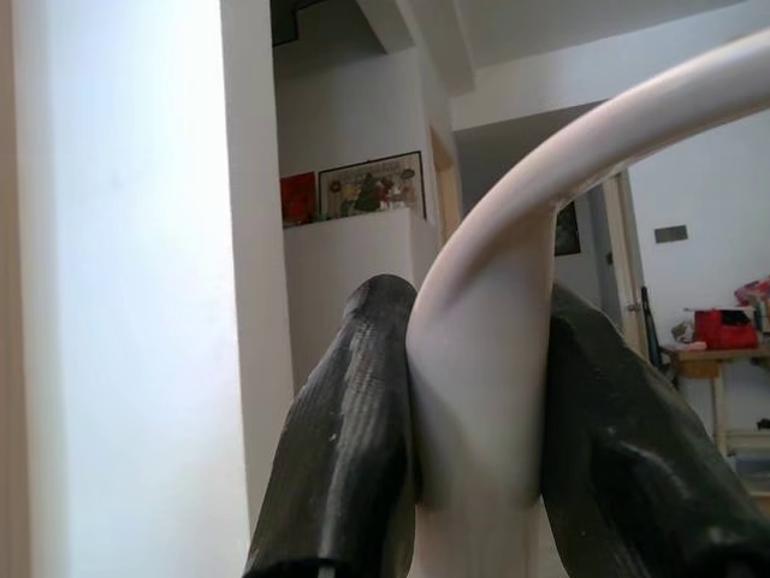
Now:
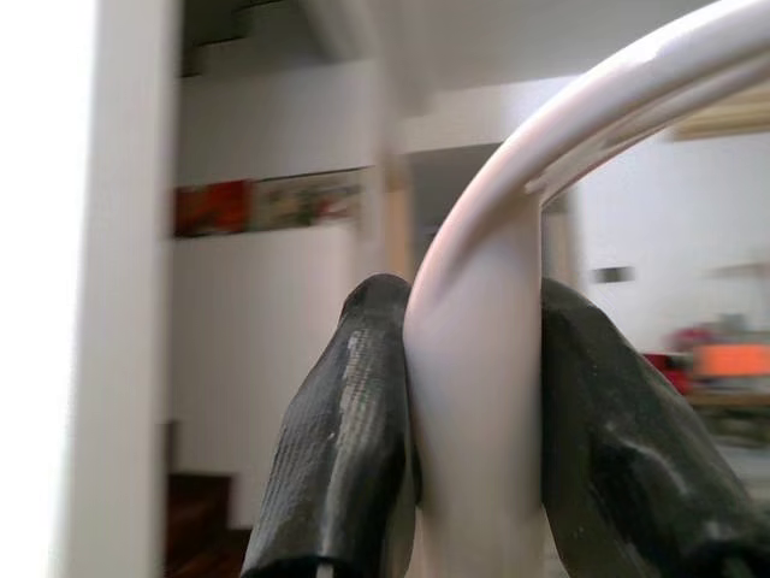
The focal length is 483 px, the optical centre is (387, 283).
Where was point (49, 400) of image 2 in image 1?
[224, 357]
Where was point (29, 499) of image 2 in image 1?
[221, 425]
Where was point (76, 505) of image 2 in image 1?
[248, 432]
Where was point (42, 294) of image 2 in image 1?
[212, 280]
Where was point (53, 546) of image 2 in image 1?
[240, 458]
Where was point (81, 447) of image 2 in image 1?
[246, 391]
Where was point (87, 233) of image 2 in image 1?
[237, 233]
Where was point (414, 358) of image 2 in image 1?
moved
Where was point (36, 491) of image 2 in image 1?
[226, 420]
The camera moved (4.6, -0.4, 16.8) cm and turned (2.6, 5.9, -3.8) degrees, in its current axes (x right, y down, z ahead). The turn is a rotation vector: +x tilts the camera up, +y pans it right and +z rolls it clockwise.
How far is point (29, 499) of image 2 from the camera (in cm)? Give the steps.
In image 1: (221, 425)
Lens distortion: small
Corrected for the turn = (221, 425) rotated by (-2.6, -5.9, 3.8) degrees = (150, 442)
Shift in x = 150 - 29 = 121 px
Pixels from centre = 150 - 387 = -237 px
Depth = (focal length × move right - pixels from centre × move ahead) / shift = (483 × 4.6 - (-237) × 16.8) / 121 = (2221.8 - (-3981.6)) / 121 = 6203.4 / 121 = 51.3 cm
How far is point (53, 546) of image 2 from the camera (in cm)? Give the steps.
In image 1: (240, 458)
Lens distortion: small
Corrected for the turn = (240, 458) rotated by (-2.6, -5.9, 3.8) degrees = (168, 478)
Shift in x = 168 - 53 = 115 px
Pixels from centre = 168 - 387 = -219 px
Depth = (focal length × move right - pixels from centre × move ahead) / shift = (483 × 4.6 - (-219) × 16.8) / 115 = (2221.8 - (-3679.2)) / 115 = 5901 / 115 = 51.3 cm
